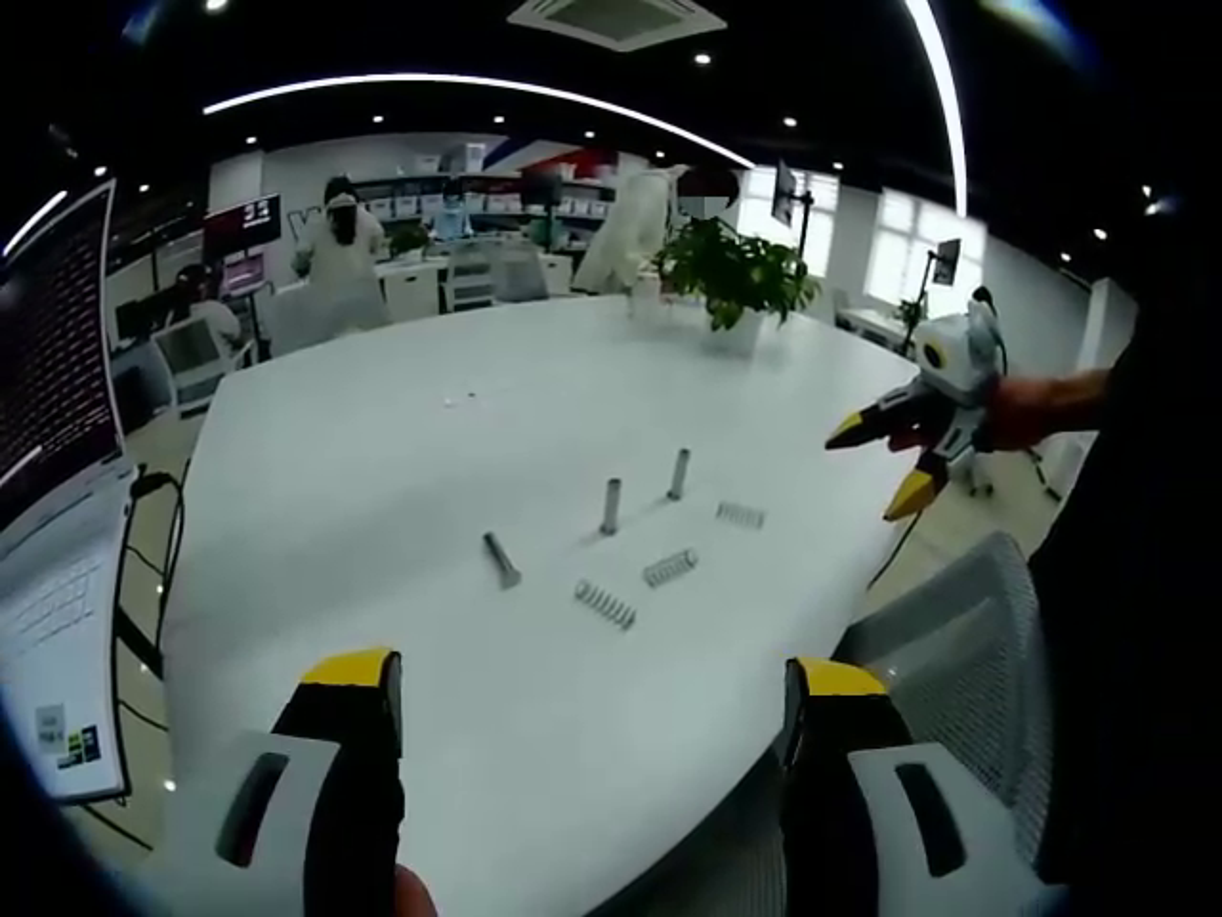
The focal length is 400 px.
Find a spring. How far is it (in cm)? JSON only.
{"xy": [600, 600], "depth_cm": 31.5}
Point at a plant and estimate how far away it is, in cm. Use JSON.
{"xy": [739, 272], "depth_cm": 78.2}
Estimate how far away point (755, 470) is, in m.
0.497
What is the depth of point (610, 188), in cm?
486.9
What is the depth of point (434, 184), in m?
4.072
